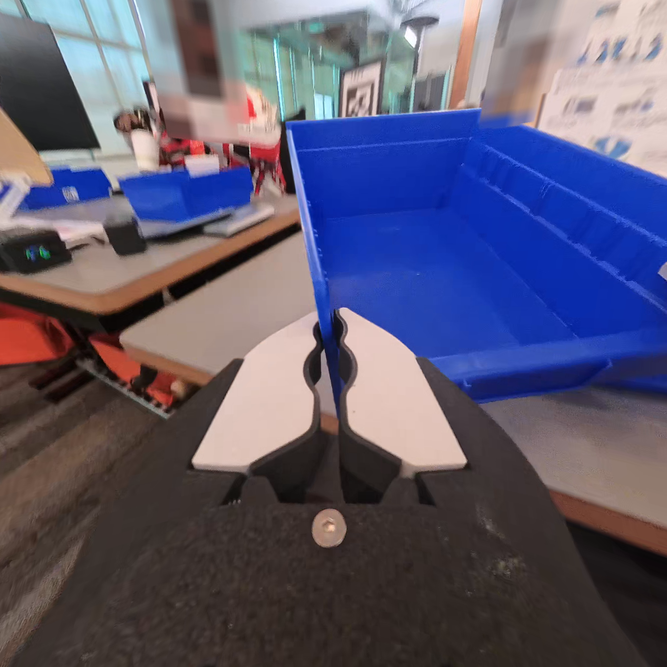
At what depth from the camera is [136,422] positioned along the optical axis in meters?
1.182

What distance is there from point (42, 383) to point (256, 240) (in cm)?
148.5

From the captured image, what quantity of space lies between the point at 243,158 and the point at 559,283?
50.25 inches

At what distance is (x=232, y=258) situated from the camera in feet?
2.078

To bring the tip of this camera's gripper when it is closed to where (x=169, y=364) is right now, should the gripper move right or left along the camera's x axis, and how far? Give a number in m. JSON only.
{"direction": "left", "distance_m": 0.208}

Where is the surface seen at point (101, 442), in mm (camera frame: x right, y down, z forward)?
(-918, 430, 1107)

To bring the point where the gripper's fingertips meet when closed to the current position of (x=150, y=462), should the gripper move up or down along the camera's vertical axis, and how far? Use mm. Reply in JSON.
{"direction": "down", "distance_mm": 39}

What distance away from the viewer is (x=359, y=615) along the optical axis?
0.040 m

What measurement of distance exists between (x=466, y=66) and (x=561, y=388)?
5367mm

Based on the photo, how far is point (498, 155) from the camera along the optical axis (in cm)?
27.6

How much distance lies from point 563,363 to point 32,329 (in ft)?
6.507

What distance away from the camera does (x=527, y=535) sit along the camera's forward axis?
0.051 meters

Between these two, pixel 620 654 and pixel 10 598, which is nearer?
pixel 620 654

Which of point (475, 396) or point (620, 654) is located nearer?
point (620, 654)

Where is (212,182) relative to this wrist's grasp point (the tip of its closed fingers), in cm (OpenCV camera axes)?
(-31.5, -38.4, 58.8)

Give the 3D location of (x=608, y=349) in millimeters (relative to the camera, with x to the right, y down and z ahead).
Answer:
(129, 8, 131)

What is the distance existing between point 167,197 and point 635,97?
90.9 cm

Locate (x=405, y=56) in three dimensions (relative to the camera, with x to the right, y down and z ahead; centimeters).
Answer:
(126.3, -483.0, 487.9)

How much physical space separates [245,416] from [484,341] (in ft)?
0.648

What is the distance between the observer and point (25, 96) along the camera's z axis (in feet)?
8.111

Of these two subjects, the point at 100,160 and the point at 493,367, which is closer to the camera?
the point at 493,367

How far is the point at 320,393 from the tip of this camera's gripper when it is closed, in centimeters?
16.8

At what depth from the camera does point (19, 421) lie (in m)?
1.212

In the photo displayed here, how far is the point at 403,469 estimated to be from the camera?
0.206 feet

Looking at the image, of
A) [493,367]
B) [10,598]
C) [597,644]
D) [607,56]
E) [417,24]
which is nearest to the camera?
[597,644]

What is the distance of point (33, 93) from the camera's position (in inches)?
98.94

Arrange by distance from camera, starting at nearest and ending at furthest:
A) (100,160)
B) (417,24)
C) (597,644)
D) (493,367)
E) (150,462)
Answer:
(597,644), (150,462), (493,367), (417,24), (100,160)
